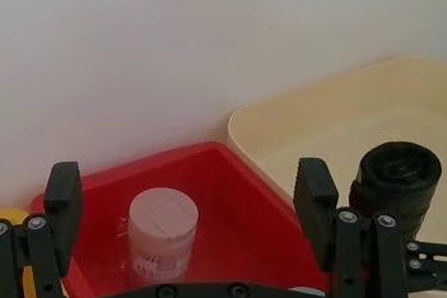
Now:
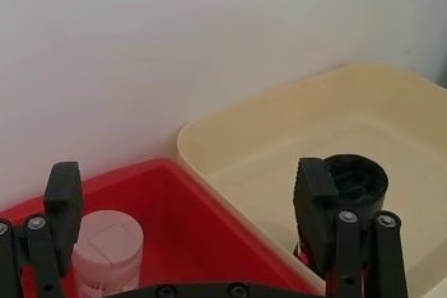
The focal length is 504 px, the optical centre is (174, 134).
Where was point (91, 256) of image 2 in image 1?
[148, 230]
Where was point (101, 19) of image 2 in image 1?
[165, 3]
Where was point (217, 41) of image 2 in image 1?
[272, 28]
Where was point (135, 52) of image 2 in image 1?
[195, 36]
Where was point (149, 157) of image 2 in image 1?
[201, 139]
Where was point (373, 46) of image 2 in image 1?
[426, 38]
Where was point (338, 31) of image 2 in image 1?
[391, 21]
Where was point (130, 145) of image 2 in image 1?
[184, 127]
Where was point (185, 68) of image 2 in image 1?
[240, 53]
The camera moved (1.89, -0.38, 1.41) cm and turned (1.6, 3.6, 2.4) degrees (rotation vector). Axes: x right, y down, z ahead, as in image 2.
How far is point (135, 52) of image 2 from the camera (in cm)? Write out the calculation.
In image 1: (195, 36)
Lens distortion: small
Without the rotation = (195, 36) rotated by (-1.6, -3.6, -2.4) degrees = (159, 50)
Disparity in x = 159 - 135 = 24 px
Pixels from centre = 159 - 174 = -15 px
Depth = (focal length · move right - pixels from centre · move ahead) / disparity = (504 · 1.89 - (-15) · 1.41) / 24 = (952.56 - (-21.15)) / 24 = 973.71 / 24 = 40.6 cm
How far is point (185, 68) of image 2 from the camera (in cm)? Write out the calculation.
In image 1: (240, 53)
Lens distortion: small
Without the rotation = (240, 53) rotated by (-1.6, -3.6, -2.4) degrees = (205, 66)
Disparity in x = 205 - 185 = 20 px
Pixels from centre = 205 - 174 = 31 px
Depth = (focal length · move right - pixels from centre · move ahead) / disparity = (504 · 1.89 - 31 · 1.41) / 20 = (952.56 - 43.71) / 20 = 908.85 / 20 = 45.4 cm
